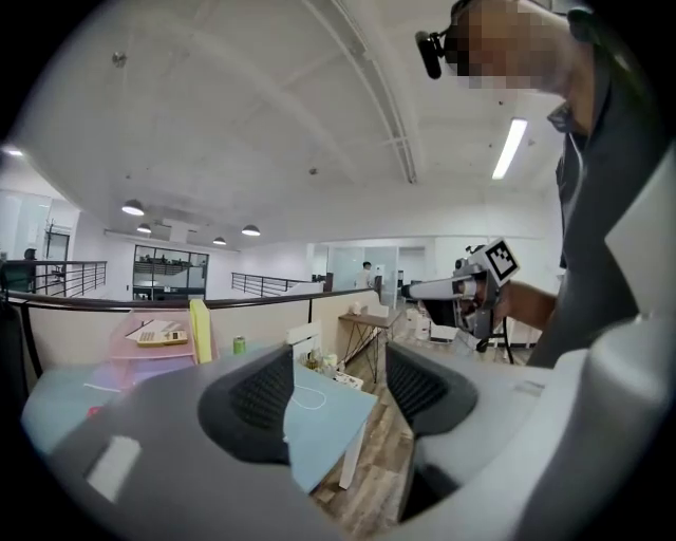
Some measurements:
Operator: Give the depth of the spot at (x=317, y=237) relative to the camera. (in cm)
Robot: 441.5 cm
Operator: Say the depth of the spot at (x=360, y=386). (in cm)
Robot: 103.2 cm
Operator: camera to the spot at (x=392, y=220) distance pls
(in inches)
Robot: 136.5 in
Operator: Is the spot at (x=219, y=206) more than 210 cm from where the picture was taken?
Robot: yes
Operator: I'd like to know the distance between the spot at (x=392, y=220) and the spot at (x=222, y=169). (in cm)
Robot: 428.8 cm
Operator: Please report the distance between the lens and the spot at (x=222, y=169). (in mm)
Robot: 2973 mm
